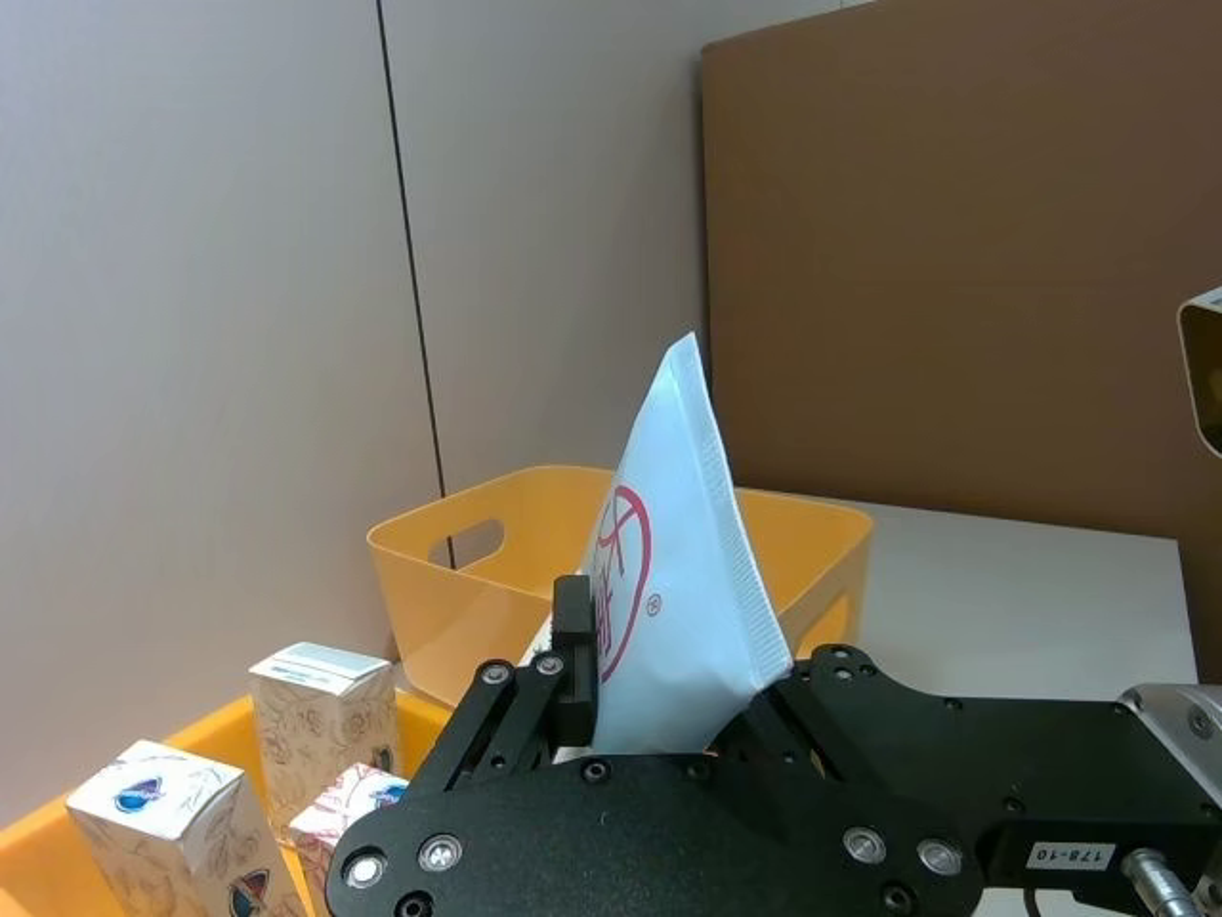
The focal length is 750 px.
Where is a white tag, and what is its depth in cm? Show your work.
Position in the image: (1089, 858)
Edge pixels: (1030, 856), (1110, 856)
Apparent span = 1110 - 1030 = 80 px
Physical span ≈ 1.9 cm
Distance = focal length × physical span / apparent span = 750 × 1.9 / 80 = 17.8 cm
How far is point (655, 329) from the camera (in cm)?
84.6
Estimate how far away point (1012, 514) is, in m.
0.766
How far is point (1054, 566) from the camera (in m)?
0.656
